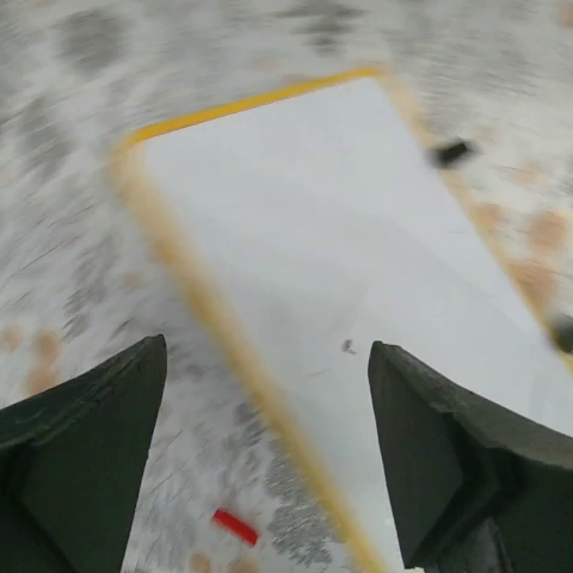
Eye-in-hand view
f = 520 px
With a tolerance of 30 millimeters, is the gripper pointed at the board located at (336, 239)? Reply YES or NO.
NO
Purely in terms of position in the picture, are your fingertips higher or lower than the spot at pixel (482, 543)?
higher
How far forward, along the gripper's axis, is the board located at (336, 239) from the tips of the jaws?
around 111 millimeters
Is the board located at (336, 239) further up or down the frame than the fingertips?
up
